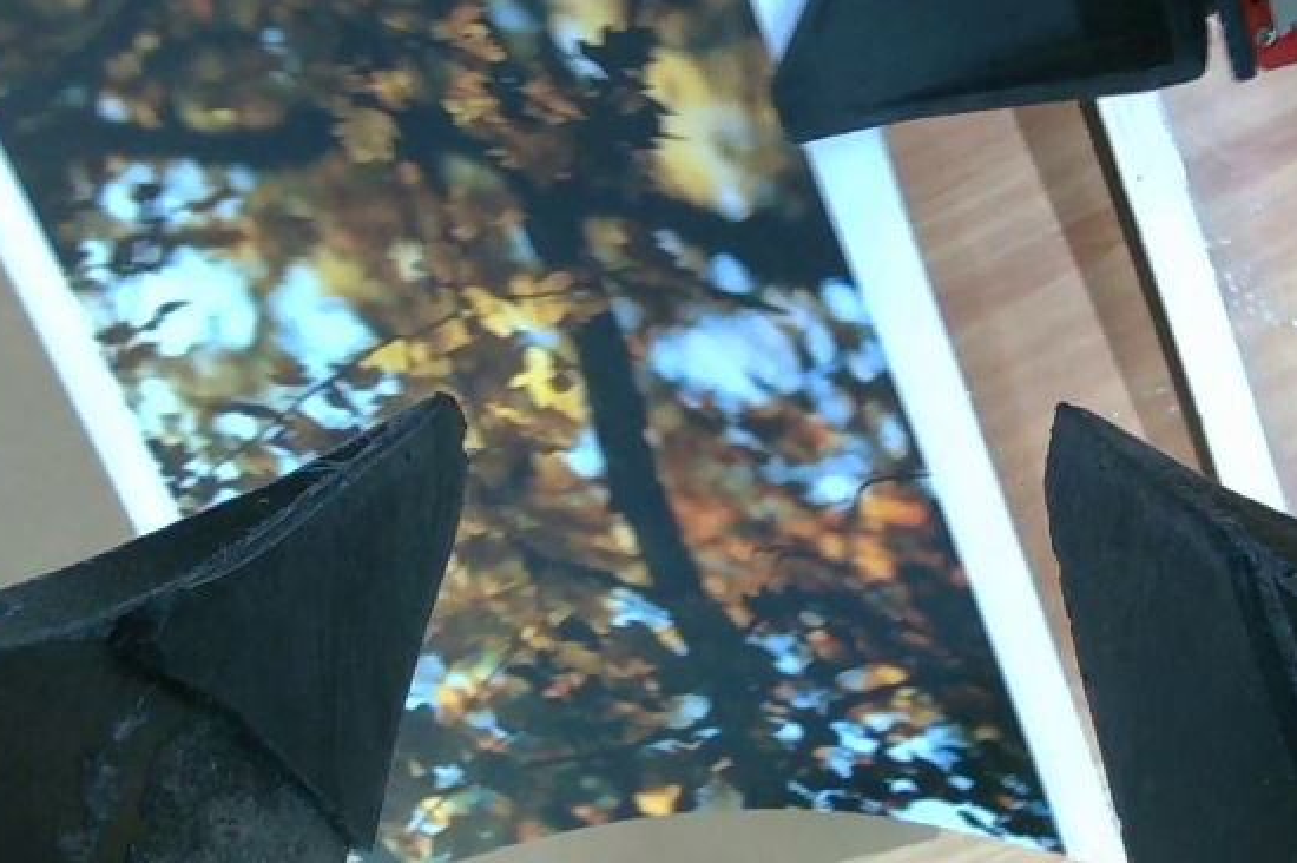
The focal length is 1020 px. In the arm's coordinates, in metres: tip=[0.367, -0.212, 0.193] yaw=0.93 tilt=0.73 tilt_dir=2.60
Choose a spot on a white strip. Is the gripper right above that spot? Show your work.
White strip: pixel (62, 343)
Going straight down, the gripper lands at: (796, 275)
Error right in the image: about -0.240 m
Error up in the image: about -0.027 m
Image right, in the arm's axes = (cos(yaw), sin(yaw)) = (cos(0.93), sin(0.93)) = (0.598, 0.802)
Image up, in the arm's axes = (-sin(yaw), cos(yaw)) = (-0.802, 0.598)
Move = error right * image right + error up * image up = -0.240 * (0.598, 0.802) + (-0.027) * (-0.802, 0.598) = (-0.122, -0.209) m
Goal = tip + move = (0.367, -0.212) + (-0.122, -0.209) = (0.245, -0.421) m
Length of the move = sqrt((-0.122)^2 + (-0.209)^2) = 0.242 m
Lined up (within 0.02 m)? 0.242 >= 0.02, so no
